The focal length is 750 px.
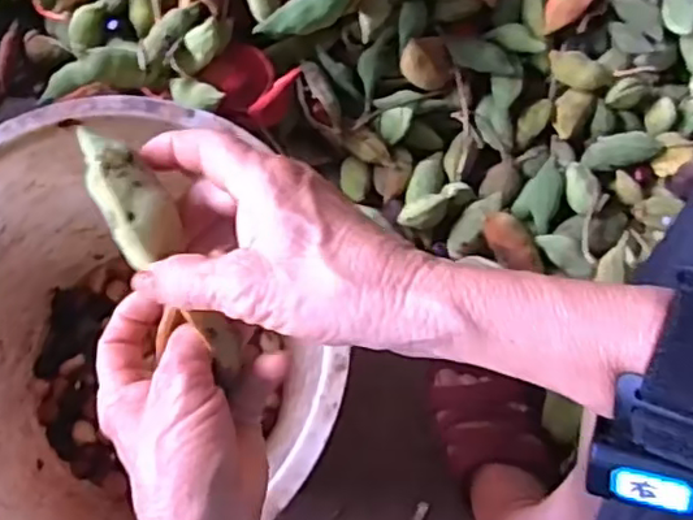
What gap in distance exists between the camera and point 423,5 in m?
0.74

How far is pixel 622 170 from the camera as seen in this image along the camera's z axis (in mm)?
756

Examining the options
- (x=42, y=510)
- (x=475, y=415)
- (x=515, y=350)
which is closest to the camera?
(x=515, y=350)

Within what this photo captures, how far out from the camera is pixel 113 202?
317 mm

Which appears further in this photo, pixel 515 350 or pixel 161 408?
pixel 161 408

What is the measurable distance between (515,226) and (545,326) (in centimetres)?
44.8

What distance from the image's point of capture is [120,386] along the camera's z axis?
354mm

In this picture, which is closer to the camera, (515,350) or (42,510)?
(515,350)

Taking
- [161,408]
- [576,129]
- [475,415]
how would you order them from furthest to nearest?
[576,129], [475,415], [161,408]

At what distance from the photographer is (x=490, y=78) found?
2.528 ft

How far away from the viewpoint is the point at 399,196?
2.513 ft

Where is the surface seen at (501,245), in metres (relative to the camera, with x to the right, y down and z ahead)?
(0.137, -0.015, 0.693)

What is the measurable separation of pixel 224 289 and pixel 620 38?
606 mm

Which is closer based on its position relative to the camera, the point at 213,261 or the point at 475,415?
the point at 213,261

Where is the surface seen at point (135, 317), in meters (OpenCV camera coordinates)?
(-0.110, 0.030, 0.387)

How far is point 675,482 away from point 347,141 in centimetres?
49.5

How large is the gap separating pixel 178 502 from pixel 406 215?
18.03 inches

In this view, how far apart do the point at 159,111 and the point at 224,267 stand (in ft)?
0.96

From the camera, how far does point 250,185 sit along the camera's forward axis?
30.1 centimetres

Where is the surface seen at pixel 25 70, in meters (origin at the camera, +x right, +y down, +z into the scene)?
(-0.369, -0.217, 0.824)

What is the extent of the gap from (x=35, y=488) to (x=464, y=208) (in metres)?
0.46

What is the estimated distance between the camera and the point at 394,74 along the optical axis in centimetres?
77.6

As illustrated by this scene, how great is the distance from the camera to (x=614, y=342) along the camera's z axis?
10.36 inches
